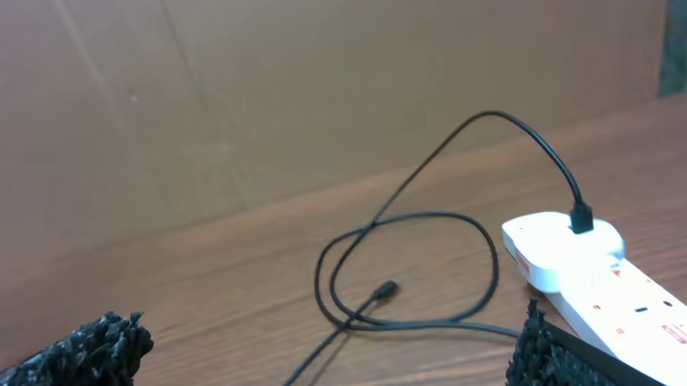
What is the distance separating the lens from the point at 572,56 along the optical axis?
0.58 meters

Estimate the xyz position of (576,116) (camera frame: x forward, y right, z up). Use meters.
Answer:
(0.615, 0.360, 0.119)

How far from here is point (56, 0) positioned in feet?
1.69

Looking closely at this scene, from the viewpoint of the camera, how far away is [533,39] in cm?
56.5

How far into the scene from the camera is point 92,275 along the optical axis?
58.3cm

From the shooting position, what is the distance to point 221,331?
0.39 metres

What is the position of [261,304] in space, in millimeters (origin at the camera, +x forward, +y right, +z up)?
(415, -88, -119)

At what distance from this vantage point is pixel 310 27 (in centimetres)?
54.4

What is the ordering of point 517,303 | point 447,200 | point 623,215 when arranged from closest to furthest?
1. point 517,303
2. point 623,215
3. point 447,200

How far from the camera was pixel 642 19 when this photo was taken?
561 millimetres

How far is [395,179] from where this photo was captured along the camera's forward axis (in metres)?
0.60

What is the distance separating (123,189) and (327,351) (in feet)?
1.57

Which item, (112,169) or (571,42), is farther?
(112,169)

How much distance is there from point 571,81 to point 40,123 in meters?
0.81

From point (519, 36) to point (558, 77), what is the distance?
8.9 centimetres

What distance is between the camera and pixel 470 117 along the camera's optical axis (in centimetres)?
60.8

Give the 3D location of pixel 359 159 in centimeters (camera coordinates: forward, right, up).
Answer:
(62.7, 2.4, 5.3)

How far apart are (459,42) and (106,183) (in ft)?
1.94

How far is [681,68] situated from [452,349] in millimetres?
588

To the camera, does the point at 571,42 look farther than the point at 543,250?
Yes

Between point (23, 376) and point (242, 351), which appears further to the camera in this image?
point (242, 351)

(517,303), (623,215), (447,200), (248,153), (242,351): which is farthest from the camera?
(248,153)

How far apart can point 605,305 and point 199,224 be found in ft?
1.84
